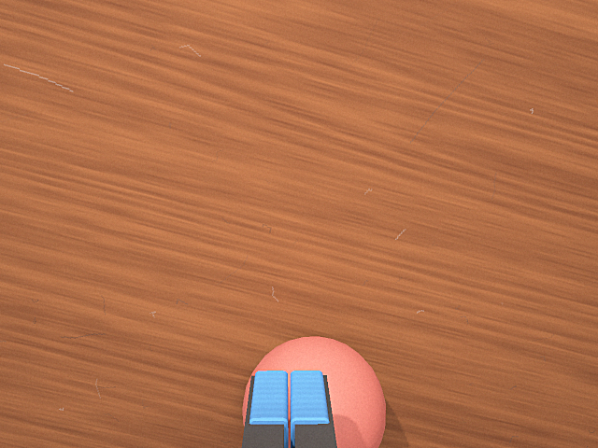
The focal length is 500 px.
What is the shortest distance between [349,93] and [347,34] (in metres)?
0.02

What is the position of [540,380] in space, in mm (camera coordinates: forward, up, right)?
(234, -72, 111)

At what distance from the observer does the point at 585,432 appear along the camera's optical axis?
0.790 feet

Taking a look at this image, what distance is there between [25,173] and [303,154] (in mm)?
114

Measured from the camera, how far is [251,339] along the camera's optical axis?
224mm

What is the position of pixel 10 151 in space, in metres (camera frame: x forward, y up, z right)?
(0.201, 0.029, -0.117)

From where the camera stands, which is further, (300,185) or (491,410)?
(491,410)

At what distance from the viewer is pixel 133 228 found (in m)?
0.21

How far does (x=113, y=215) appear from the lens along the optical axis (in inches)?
8.22

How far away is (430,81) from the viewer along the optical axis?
20.1cm

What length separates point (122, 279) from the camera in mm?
215

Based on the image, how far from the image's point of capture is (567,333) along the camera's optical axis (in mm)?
229

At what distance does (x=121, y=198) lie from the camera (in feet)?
0.68

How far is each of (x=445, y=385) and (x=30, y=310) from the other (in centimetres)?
18.9

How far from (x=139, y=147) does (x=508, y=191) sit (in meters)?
0.15

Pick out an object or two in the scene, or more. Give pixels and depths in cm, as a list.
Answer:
- ball [345, 385]: 18.0 cm
